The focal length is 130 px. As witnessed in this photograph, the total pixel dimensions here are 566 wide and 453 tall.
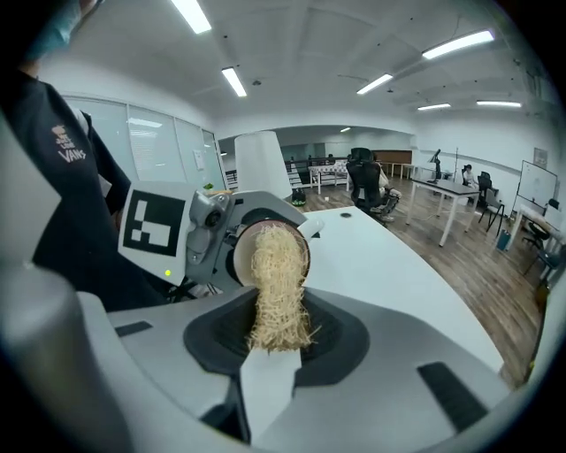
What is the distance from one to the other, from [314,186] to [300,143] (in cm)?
172.8

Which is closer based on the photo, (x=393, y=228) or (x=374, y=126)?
(x=393, y=228)

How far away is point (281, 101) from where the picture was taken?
330.6 centimetres

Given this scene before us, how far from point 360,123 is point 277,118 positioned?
2.83m

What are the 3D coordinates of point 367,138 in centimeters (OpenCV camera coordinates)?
(350.5, -342.7, 436.1)

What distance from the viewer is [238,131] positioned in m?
3.73

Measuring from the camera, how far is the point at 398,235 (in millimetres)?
1545

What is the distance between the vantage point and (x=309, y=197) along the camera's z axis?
3590 mm

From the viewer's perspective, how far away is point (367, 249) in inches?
16.04

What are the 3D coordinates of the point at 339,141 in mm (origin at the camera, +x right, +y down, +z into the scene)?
(2243, -3165, 4493)

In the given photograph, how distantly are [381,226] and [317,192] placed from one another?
362.7cm

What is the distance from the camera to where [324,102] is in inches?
129.75

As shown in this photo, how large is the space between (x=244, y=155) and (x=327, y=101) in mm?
5018

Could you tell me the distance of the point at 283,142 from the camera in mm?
4547

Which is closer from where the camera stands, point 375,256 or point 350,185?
point 375,256

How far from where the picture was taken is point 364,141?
443.8cm

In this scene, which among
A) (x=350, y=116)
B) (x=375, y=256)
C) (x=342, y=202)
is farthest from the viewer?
(x=350, y=116)

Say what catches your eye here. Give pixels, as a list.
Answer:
- straw-coloured scrubber (278, 284)
